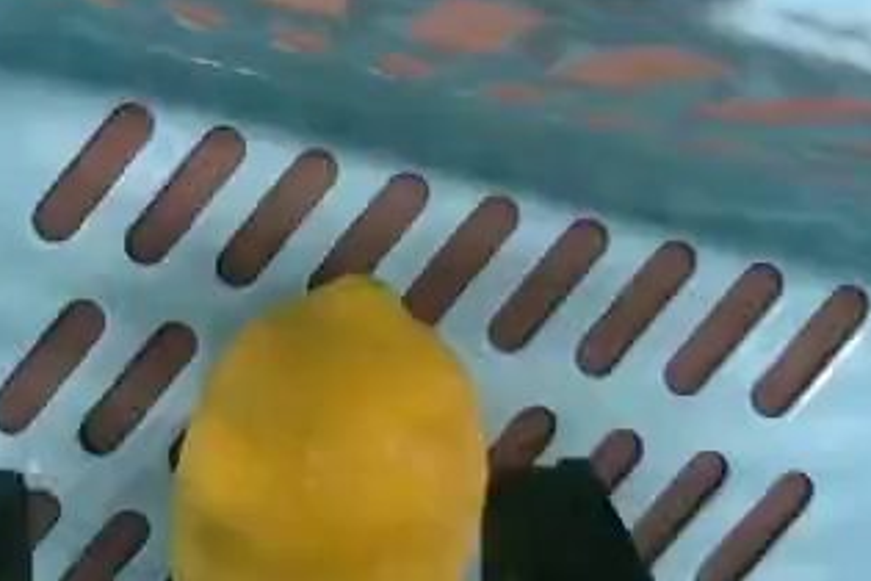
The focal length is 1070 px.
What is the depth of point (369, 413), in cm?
19.7
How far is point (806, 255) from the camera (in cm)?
25.2
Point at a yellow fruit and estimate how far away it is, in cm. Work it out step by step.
Pixel: (324, 485)
Opposite edges: (173, 514), (487, 462)
Span in pixels = sqrt((487 - 173)**2 + (514 - 462)**2) = 318 px
Actual span ~ 6.3 cm
Depth = focal length * actual span / span in pixels = 1070 * 6.3 / 318 = 21.2 cm
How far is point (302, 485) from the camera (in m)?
0.196
